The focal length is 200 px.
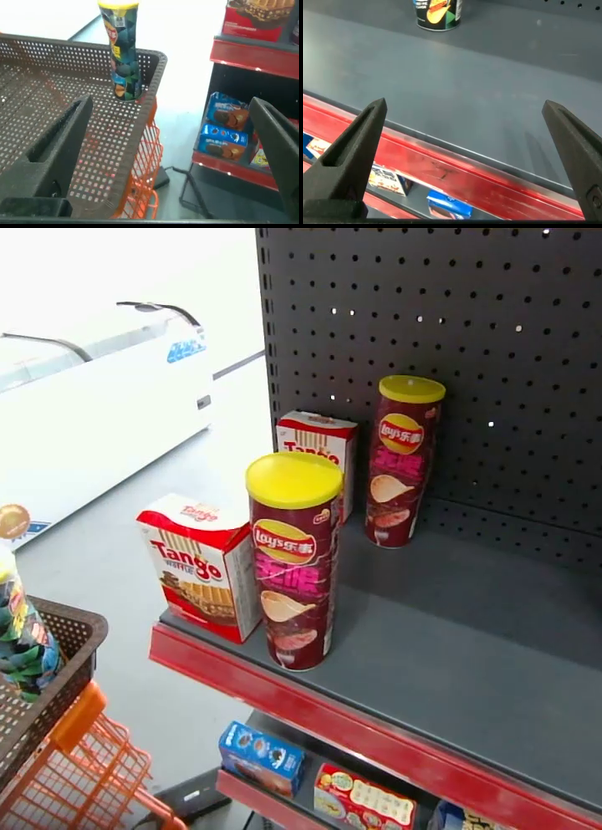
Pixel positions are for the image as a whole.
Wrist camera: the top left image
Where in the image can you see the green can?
[123,53]

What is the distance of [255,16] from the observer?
337 mm

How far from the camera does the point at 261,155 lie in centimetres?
59.8

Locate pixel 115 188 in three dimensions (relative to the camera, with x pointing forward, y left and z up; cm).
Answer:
(24.7, 4.1, -9.3)

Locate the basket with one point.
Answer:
(17, 93)

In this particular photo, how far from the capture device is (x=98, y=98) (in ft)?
1.52

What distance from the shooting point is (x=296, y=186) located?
0.271ft

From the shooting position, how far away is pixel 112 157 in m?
0.38

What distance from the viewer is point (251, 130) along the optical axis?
27.18 inches

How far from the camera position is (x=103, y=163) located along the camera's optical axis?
1.215 feet

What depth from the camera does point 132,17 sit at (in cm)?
32.2
